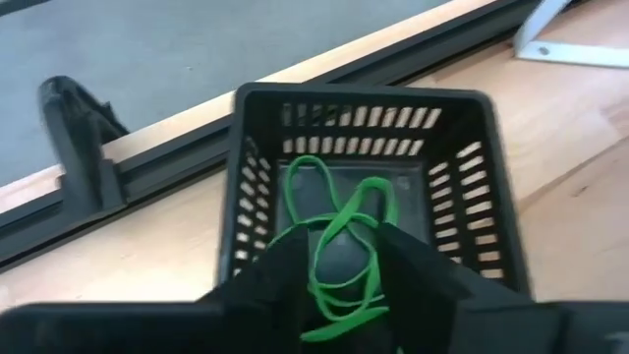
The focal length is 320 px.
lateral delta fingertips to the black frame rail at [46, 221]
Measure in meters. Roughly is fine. 0.14 meters to the left
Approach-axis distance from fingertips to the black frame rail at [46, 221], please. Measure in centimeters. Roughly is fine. About 4 centimeters
